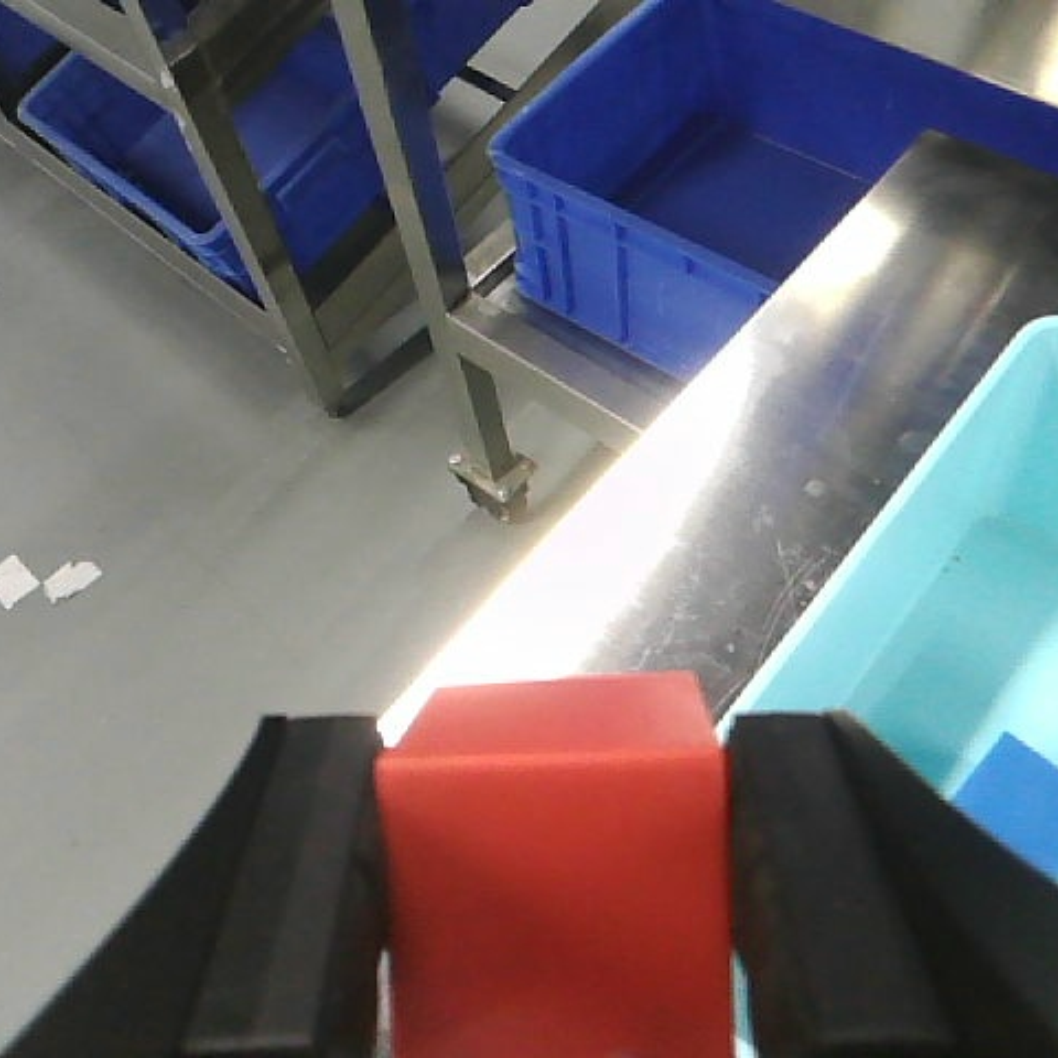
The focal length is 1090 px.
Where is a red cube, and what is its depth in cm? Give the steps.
Pixel: (541, 849)
Edge pixels: (388, 871), (725, 864)
Size in the image = √((725 − 388)² + (871 − 864)²) = 337 px
True size ≈ 3.2 cm
Depth = focal length × true size ÷ size in the image = 1090 × 3.2 ÷ 337 = 10.4 cm
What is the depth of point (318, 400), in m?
1.48
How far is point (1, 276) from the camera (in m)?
1.79
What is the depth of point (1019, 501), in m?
0.41
